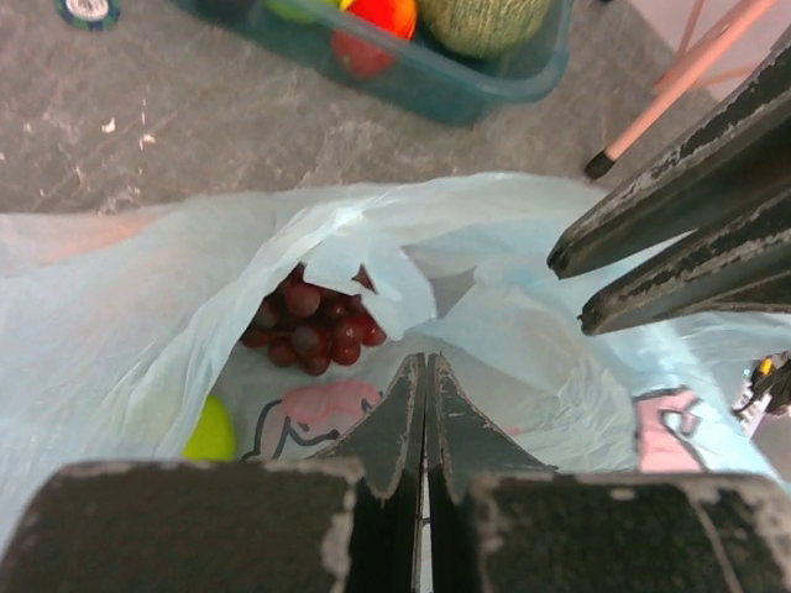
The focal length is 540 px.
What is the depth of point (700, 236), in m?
0.088
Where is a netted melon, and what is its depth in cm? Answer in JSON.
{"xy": [481, 27], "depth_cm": 44.0}
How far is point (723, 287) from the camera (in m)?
0.098
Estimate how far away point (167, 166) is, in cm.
36.9
